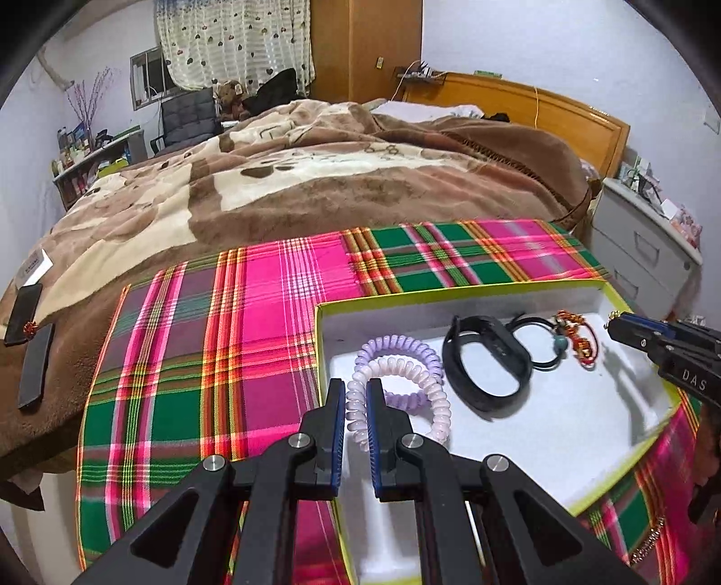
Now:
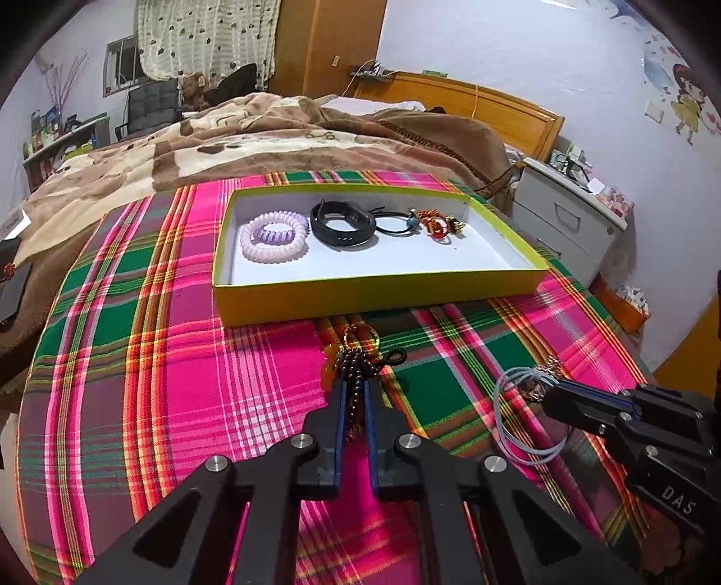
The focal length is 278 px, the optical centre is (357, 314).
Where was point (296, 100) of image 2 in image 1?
[345, 107]
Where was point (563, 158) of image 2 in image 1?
[632, 173]
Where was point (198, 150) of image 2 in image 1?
[242, 172]
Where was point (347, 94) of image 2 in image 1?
[397, 98]
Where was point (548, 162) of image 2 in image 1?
[619, 178]
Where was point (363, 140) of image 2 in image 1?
[431, 154]
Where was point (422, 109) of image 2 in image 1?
[480, 114]
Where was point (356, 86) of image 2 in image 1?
[404, 88]
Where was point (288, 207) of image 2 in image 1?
[404, 326]
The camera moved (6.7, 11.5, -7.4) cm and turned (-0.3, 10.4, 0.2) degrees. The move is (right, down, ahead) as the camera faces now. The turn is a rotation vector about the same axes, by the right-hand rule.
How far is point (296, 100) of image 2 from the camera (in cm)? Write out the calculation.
In image 1: (345, 107)
Lens distortion: too large to triangulate
Depth by eye ≈ 103.4 cm
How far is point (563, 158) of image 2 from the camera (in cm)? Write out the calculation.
In image 1: (632, 173)
Lens distortion: too large to triangulate
Depth by eye ≈ 76.9 cm
